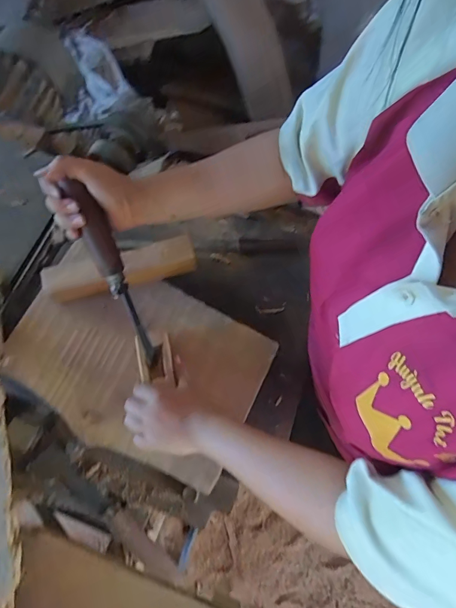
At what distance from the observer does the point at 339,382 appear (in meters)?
0.297

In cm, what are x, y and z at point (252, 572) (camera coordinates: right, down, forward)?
(7.1, 77.0, 107.4)

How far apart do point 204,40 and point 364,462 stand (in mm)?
1486

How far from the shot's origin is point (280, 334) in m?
0.576

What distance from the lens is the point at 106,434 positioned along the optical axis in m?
0.509

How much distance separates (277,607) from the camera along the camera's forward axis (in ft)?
3.579

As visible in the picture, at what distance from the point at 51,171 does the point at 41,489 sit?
457 mm

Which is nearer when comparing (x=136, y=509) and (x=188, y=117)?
(x=136, y=509)

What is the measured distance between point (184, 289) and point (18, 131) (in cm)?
51.2

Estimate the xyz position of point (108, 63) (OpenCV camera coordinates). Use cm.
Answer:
(-41.9, -84.1, 130.6)

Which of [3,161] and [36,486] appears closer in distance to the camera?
[36,486]

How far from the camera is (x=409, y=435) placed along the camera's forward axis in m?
0.233

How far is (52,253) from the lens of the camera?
0.634m

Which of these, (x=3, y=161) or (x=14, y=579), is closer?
(x=14, y=579)

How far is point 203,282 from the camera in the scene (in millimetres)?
602

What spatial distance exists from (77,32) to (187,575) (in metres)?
1.736

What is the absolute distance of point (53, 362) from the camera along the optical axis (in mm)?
539

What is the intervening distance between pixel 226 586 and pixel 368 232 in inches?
45.47

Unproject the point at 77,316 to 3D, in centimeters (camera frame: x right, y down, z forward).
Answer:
(-22.2, 1.8, 55.1)

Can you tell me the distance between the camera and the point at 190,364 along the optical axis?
0.512 metres

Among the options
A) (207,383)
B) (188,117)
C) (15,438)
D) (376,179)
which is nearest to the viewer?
(376,179)

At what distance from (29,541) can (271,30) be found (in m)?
1.419

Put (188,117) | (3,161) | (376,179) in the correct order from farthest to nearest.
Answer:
(188,117) → (3,161) → (376,179)
